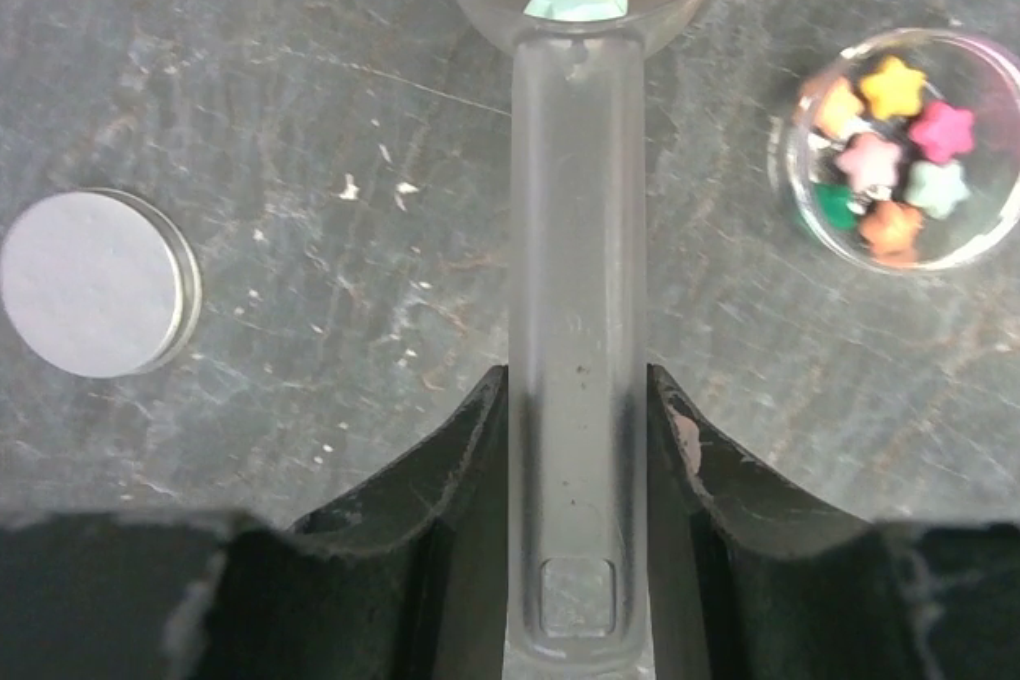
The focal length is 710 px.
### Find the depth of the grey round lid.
30.4 cm.

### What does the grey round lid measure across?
8.6 cm.

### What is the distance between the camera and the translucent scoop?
12.2 cm.

